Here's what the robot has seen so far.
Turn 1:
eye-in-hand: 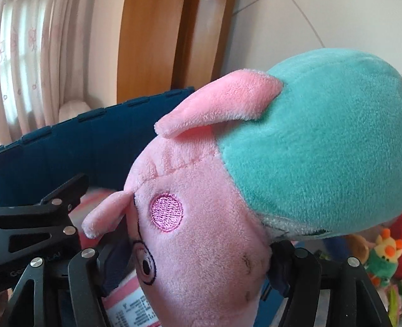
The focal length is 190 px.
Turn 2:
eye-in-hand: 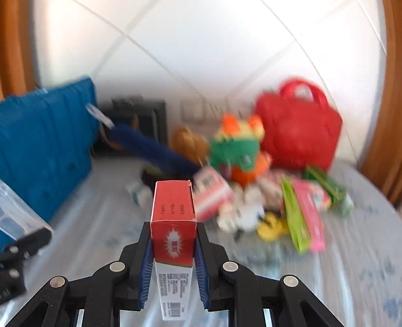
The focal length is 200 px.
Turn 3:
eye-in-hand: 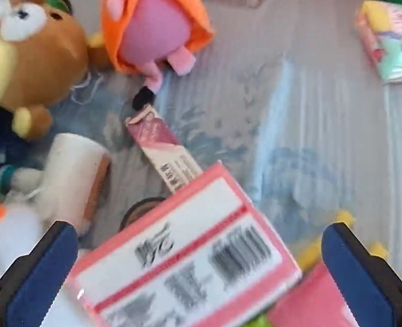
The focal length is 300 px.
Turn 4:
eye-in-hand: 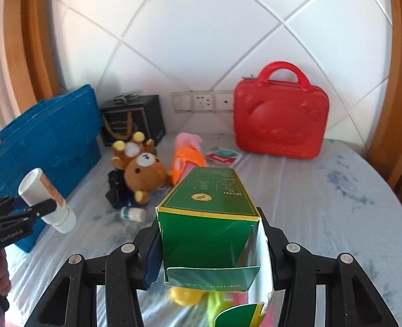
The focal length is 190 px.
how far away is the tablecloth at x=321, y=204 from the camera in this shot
~416 millimeters
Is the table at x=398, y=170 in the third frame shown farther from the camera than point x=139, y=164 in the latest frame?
nope
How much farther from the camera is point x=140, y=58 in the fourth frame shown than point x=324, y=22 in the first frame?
250 millimeters
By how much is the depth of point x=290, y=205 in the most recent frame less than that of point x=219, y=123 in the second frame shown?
297 millimeters
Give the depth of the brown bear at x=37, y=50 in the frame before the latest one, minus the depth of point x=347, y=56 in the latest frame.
-202 millimeters
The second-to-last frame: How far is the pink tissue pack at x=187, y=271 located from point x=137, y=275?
~27 millimeters
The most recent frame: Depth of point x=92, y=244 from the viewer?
~397 millimeters
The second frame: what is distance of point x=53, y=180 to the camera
~351 millimeters
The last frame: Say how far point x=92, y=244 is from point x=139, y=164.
~253 millimeters
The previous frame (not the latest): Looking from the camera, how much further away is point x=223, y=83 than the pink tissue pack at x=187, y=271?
~119 millimeters
